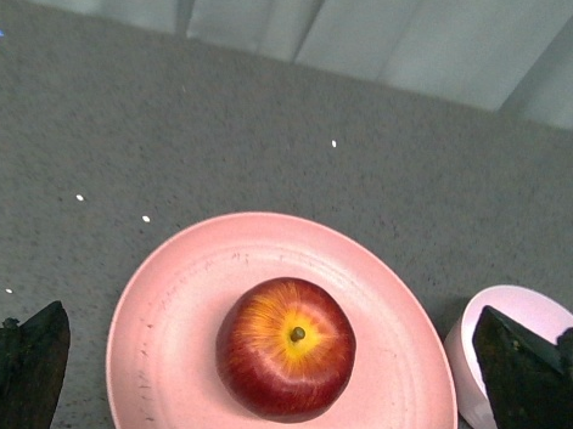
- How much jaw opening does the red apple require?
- ~7.6 cm
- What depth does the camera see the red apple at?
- ~25.5 cm
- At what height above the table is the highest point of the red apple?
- ~7.8 cm
